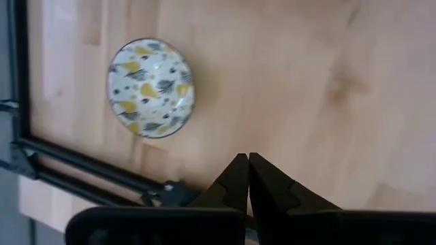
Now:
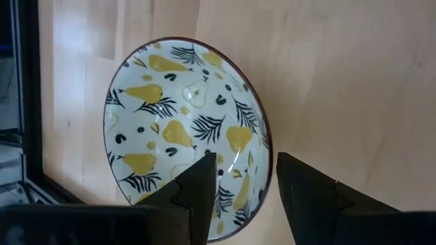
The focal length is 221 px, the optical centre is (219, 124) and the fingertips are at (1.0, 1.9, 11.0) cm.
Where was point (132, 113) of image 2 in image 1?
[122, 78]
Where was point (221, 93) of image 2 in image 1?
[172, 67]
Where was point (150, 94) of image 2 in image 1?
[133, 67]
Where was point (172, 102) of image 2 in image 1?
[145, 72]
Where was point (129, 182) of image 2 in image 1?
[123, 115]
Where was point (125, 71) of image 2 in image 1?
[121, 54]
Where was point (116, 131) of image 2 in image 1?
[114, 87]
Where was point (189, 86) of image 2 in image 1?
[155, 63]
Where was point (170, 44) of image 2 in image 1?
[147, 41]
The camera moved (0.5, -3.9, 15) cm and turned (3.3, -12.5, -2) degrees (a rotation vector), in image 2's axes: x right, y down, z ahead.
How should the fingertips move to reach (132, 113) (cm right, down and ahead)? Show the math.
Match in image 1: (122, 78)
Lens distortion: small
Corrected for the turn = (122, 78) rotated by (-3.3, 12.5, 2) degrees = (177, 91)
Parallax in x = 177 − 132 = 45 px
Pixels from centre = 177 − 219 = -42 px
Depth = (focal length × move right − pixels from centre × move ahead) / parallax = (221 × 0.5 − (-42) × 15) / 45 = (110.5 − (-630)) / 45 = 740.5 / 45 = 16.5 cm
Right of the camera = (x − centre x) × depth / focal length = (132 − 219) × 16.5 / 221 = -6.5 cm
Down from the camera = (y − centre y) × depth / focal length = (113 − 124) × 16.5 / 221 = -0.8 cm
From the fingertips = (right, down, depth) − fingertips = (-6.5, -0.8, 16.5) − (1.0, 1.9, 11.0) = (-7.5, -2.7, 5.5) cm
Would the fingertips close on that exact spot? no
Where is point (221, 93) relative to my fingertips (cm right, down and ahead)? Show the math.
Match in image 1: (172, 67)
Lens distortion: small, but the parallax is too slight for a reliable depth
Estimated depth ≈ 15.9 cm
Right of the camera = (x − centre x) × depth / focal length = (221 − 219) × 15.9 / 221 = 0.1 cm
Down from the camera = (y − centre y) × depth / focal length = (93 − 124) × 15.9 / 221 = -2.2 cm
From the fingertips = (right, down, depth) − fingertips = (0.1, -2.2, 15.9) − (1.0, 1.9, 11.0) = (-0.9, -4.1, 4.9) cm
Would the fingertips close on that exact spot? no
